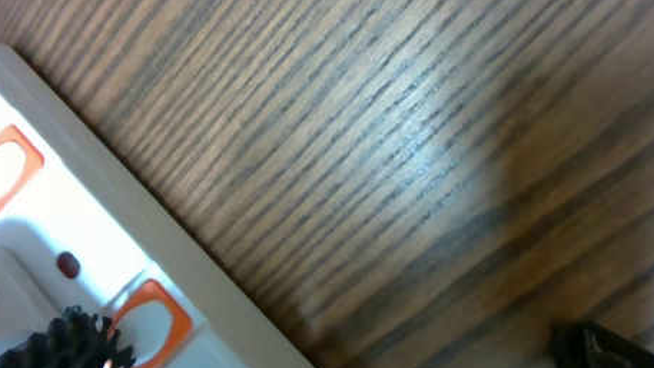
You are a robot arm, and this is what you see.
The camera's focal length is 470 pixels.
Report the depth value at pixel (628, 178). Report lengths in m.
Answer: About 0.089 metres from the camera.
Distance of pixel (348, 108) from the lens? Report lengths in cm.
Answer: Somewhere near 10.7 centimetres.
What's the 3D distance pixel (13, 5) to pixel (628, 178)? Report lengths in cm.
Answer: That's roughly 16.9 centimetres.
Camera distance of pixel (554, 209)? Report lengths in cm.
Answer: 9.5 centimetres or so.
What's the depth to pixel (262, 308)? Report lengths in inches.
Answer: The camera is 4.8 inches from pixel (262, 308).
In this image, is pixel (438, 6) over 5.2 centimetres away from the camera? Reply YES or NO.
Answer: YES.
